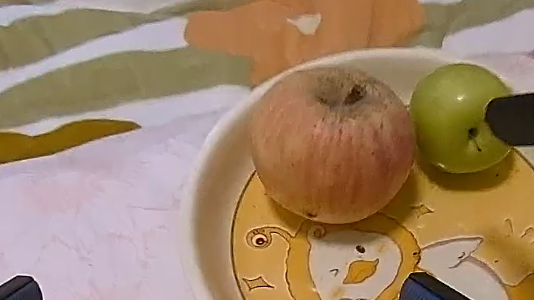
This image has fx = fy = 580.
**Question:** How wide is the large red-yellow apple at pixel (330, 135) from the gripper's point of view?
**Answer:** approx. 69 mm

**Question:** Can you estimate how far the large red-yellow apple at pixel (330, 135) is from the green apple at pixel (451, 98)?
**Answer:** approx. 70 mm

**Question:** What's the depth of the large red-yellow apple at pixel (330, 135) in this frame?
**Answer:** approx. 224 mm

